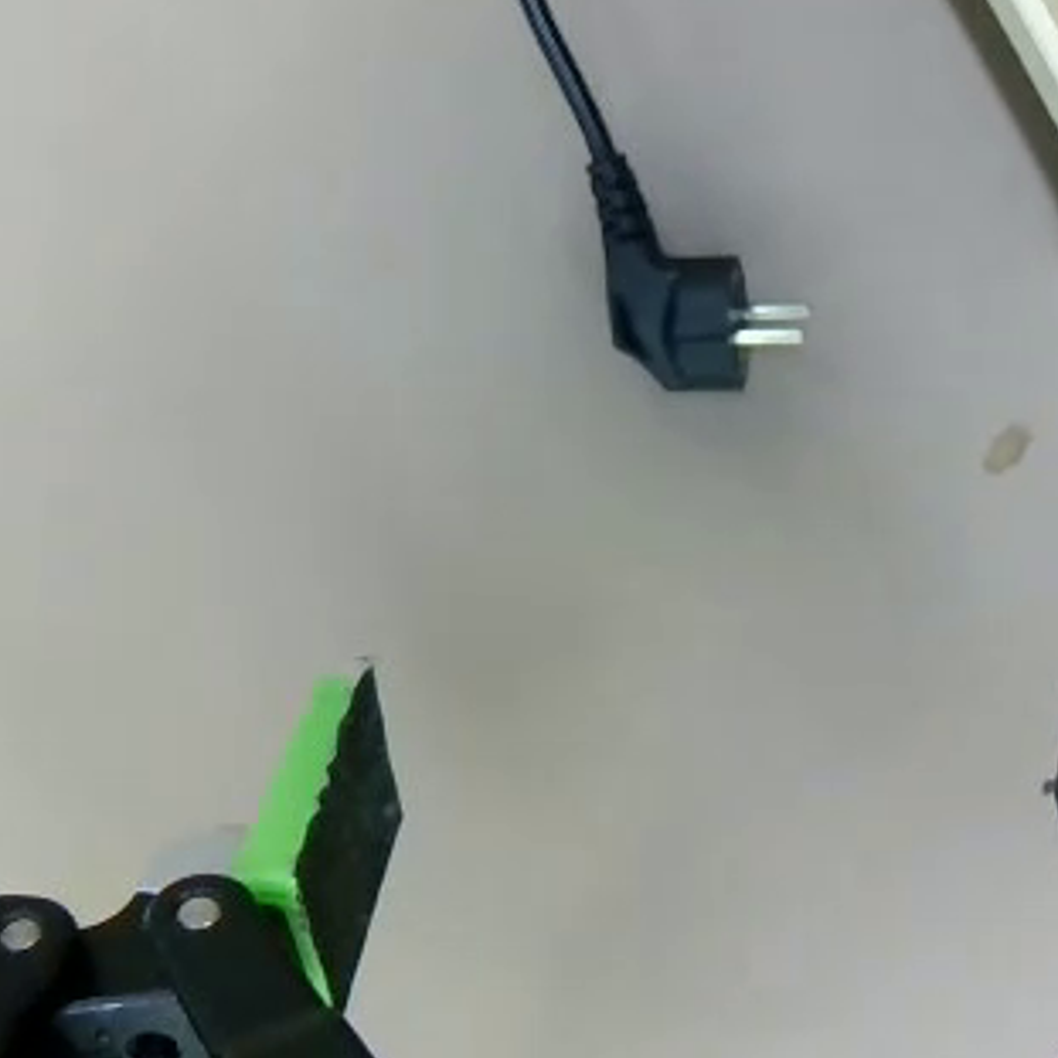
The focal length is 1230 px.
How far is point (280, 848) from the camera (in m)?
0.108
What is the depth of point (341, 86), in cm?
33.4
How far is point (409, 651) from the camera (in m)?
0.340
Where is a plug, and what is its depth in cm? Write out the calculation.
Position in the image: (682, 318)
Endpoints: (620, 347), (695, 255)
Size in pixels = sqrt((695 - 620)**2 + (347 - 255)**2) = 119 px
Actual size ~ 3.1 cm
Depth = focal length * actual size / size in pixels = 1230 * 3.1 / 119 = 32.0 cm
